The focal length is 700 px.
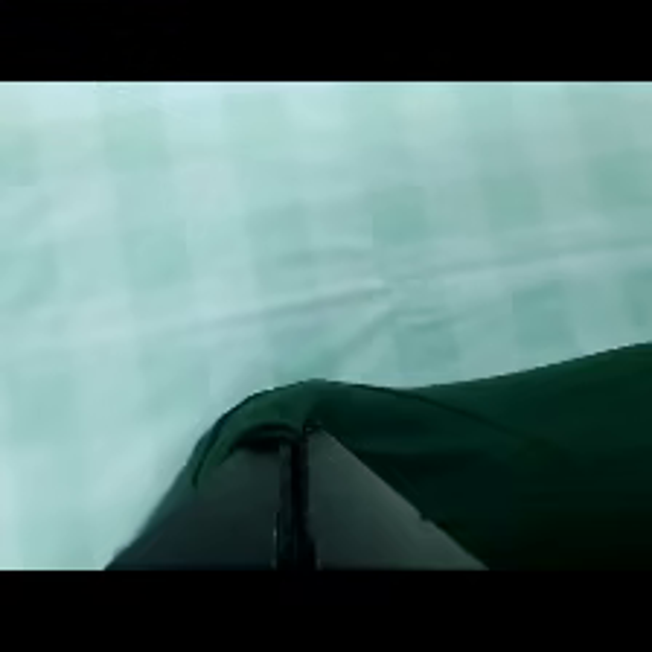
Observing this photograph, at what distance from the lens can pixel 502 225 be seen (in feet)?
1.480

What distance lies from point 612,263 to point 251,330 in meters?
0.239

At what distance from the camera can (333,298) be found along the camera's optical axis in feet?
1.412

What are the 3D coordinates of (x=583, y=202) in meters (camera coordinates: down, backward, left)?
(-0.089, -0.461, -0.184)

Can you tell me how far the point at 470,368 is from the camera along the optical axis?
433mm

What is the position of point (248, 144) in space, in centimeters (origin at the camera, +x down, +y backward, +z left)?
(-12.1, -43.8, 3.4)

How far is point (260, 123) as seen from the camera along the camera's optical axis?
440mm

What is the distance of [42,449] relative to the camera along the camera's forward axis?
39.6 cm

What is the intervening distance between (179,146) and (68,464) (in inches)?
7.91

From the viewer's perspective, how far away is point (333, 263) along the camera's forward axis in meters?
0.434

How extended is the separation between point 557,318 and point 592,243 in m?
0.058

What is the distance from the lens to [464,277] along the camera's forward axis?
442 millimetres

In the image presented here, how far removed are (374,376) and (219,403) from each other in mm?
94

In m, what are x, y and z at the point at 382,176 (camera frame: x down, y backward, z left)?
(-0.103, -0.447, -0.050)

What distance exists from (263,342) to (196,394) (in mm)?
50

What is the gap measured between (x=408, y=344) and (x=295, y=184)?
4.83 inches

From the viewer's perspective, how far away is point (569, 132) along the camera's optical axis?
0.468 metres

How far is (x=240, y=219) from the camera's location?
1.412 ft
